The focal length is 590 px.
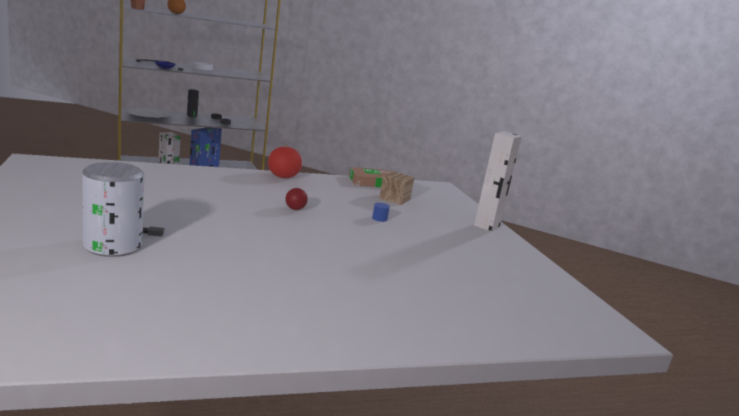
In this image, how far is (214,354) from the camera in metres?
0.604

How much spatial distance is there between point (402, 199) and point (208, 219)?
397mm

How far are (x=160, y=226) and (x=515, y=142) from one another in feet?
2.041

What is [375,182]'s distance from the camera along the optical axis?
1248 mm

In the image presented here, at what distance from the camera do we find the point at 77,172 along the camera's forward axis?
3.458ft

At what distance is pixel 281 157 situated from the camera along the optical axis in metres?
1.174

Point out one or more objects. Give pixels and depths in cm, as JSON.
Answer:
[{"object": "ball", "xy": [296, 199], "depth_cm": 102.1}, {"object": "box", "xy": [497, 180], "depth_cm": 107.0}, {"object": "cap", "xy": [380, 212], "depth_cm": 105.0}]

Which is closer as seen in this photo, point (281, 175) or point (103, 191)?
point (103, 191)

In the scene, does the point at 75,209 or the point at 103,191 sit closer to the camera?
the point at 103,191

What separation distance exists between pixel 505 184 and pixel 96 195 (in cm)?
68.6

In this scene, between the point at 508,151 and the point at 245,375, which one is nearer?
the point at 245,375

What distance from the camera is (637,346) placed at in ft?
2.506

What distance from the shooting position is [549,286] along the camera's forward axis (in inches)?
35.44

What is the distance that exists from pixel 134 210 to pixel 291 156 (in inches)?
17.89

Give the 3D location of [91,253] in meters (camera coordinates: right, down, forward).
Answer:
(-0.366, 0.060, 0.769)

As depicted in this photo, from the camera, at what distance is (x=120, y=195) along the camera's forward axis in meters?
0.742

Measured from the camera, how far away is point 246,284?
756 mm

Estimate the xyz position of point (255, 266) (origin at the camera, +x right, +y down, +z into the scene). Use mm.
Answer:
(-158, 80, 810)
